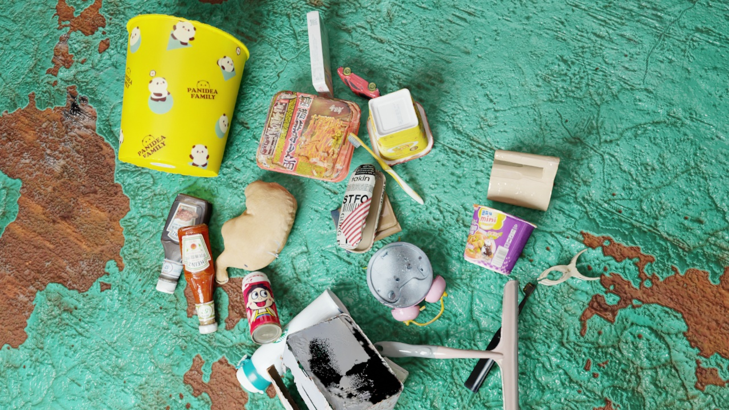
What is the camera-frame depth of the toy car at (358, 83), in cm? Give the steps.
Edge pixels: (337, 69), (379, 96)
True span across the view: about 9.9 cm
Apparent span = sqrt((379 - 337)^2 + (96 - 69)^2) = 50 px
Focal length: about 520 px
Distance = focal length * true span / apparent span = 520 * 9.9 / 50 = 103.0 cm
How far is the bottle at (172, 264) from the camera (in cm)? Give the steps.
Edge pixels: (196, 197), (161, 291)
True span across the view: about 20.0 cm
Apparent span = sqrt((196 - 161)^2 + (291 - 197)^2) = 100 px
Distance = focal length * true span / apparent span = 520 * 20.0 / 100 = 104.0 cm
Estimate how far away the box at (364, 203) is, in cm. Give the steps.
Edge pixels: (370, 163), (350, 251)
True span across the view: about 16.5 cm
Apparent span = sqrt((370 - 350)^2 + (251 - 163)^2) = 90 px
Distance = focal length * true span / apparent span = 520 * 16.5 / 90 = 95.3 cm
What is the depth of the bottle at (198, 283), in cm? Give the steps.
Edge pixels: (191, 225), (209, 333)
True span across the view: about 20.7 cm
Apparent span = sqrt((209 - 191)^2 + (333 - 225)^2) = 109 px
Distance = focal length * true span / apparent span = 520 * 20.7 / 109 = 98.8 cm
